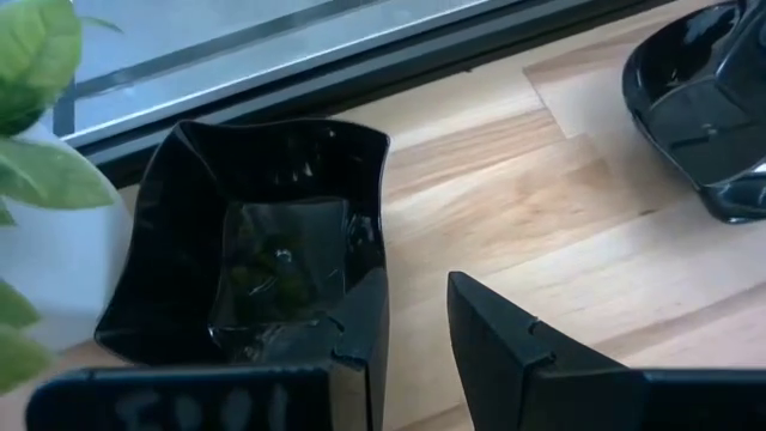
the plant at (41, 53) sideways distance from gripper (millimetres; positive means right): -79
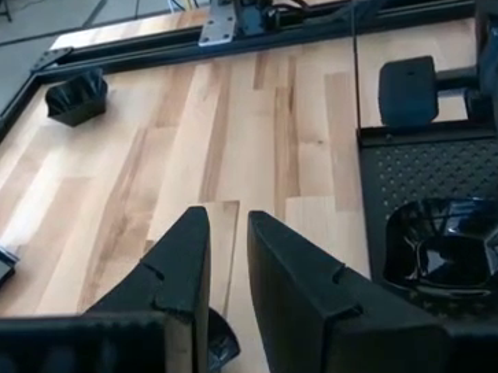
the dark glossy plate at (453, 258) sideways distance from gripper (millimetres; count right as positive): 180
